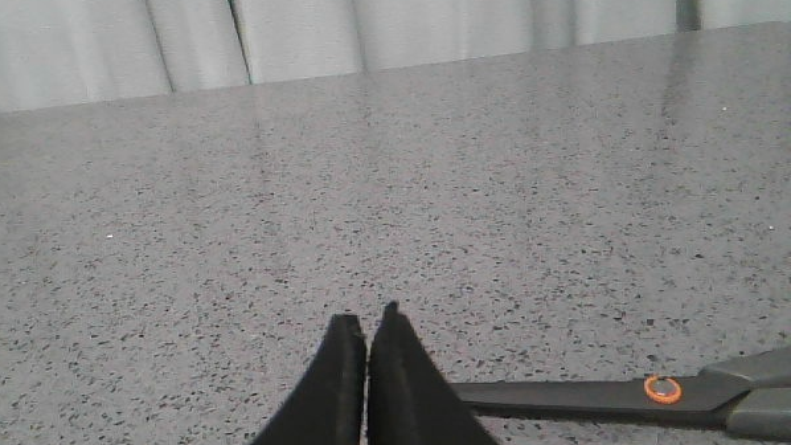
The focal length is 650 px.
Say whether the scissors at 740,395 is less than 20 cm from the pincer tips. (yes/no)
Yes.

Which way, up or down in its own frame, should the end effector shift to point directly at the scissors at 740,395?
Down.

